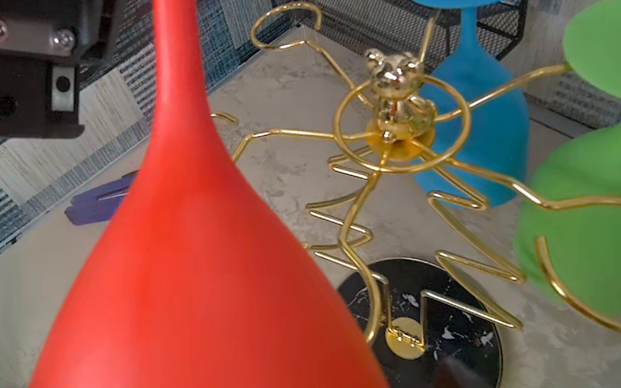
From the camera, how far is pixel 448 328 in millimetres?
476

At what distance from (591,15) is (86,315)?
10.67 inches

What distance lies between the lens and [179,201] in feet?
0.24

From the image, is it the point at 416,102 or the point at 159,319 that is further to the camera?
the point at 416,102

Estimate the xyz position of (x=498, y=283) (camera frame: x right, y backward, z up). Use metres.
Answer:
(0.173, -0.513, -0.077)

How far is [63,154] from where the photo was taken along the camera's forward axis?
0.70 metres

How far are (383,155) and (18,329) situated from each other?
54.7cm

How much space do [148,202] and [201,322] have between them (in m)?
0.02

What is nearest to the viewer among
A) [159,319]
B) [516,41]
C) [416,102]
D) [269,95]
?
[159,319]

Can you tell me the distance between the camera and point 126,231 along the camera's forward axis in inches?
2.88

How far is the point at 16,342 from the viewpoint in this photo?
545 mm

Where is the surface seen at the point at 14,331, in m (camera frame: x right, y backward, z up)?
(-0.386, -0.554, -0.171)

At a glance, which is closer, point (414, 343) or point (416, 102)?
point (416, 102)

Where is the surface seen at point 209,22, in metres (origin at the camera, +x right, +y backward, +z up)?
(-0.178, -0.758, 0.280)

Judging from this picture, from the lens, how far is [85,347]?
6.5 cm

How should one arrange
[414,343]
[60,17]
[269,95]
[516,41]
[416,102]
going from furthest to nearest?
[269,95] > [516,41] > [414,343] > [416,102] > [60,17]

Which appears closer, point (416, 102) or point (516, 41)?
point (416, 102)

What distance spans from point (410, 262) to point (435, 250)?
40 millimetres

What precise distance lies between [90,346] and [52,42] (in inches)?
4.00

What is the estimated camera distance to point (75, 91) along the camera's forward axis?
157mm

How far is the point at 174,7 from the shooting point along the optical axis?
0.08 m

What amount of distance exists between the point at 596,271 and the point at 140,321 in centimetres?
31.7

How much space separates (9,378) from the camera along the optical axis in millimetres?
520
